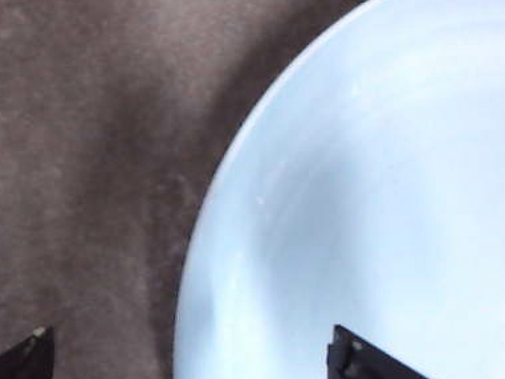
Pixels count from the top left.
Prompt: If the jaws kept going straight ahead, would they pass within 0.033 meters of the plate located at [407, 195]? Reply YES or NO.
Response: NO

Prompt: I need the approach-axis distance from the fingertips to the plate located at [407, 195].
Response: 0.048 meters

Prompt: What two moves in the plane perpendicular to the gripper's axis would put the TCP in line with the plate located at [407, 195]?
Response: 0.061 meters to the right, 0.020 meters up

